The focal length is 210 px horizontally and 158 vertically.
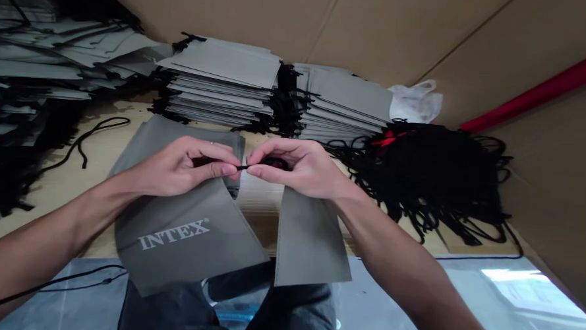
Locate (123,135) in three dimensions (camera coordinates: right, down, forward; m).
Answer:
(-0.319, -0.073, 0.329)

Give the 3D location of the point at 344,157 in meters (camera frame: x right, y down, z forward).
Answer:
(0.107, -0.023, 0.488)

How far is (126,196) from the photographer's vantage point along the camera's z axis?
0.614ft

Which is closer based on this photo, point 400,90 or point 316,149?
point 316,149

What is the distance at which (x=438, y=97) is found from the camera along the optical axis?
2.055 ft

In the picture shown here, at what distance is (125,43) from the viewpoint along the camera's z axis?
292 mm

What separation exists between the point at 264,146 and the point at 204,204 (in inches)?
4.49

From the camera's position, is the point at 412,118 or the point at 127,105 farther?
the point at 412,118

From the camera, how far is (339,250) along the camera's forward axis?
1.120 ft

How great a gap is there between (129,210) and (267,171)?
20.3cm

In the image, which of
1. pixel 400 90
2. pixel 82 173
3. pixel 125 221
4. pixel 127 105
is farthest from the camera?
pixel 400 90

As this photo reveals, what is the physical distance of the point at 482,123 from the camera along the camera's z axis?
0.509 meters

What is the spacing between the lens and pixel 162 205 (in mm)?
235

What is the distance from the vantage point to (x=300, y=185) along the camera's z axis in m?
0.237

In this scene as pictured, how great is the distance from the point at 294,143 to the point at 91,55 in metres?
0.368

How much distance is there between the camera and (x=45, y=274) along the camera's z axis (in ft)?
0.579

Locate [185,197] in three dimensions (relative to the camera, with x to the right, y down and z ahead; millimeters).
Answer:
(-130, 53, 234)

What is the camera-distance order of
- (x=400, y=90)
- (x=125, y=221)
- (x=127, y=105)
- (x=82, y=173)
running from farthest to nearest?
1. (x=400, y=90)
2. (x=127, y=105)
3. (x=82, y=173)
4. (x=125, y=221)

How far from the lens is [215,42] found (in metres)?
0.372

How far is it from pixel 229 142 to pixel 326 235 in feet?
0.853

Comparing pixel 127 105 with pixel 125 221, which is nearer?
pixel 125 221

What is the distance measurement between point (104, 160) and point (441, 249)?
0.599m

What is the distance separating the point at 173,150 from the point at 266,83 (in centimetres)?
23.4
